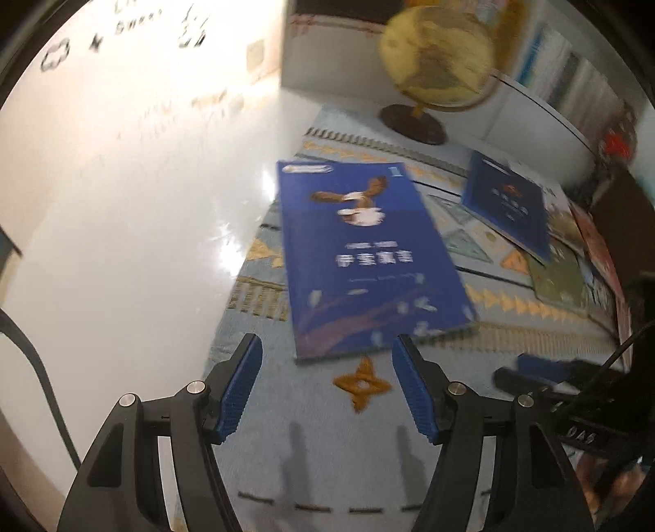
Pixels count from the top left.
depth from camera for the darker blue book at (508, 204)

Looks like 30.1 centimeters.

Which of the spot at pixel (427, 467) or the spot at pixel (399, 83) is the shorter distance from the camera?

That would be the spot at pixel (427, 467).

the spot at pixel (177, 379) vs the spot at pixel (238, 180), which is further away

The spot at pixel (238, 180) is farther.

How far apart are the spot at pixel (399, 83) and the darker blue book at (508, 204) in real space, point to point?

They're about 26.0 centimeters apart.

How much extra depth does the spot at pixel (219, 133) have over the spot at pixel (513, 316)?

10.7 centimeters more distance.

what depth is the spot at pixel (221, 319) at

17.9 centimeters from the camera.

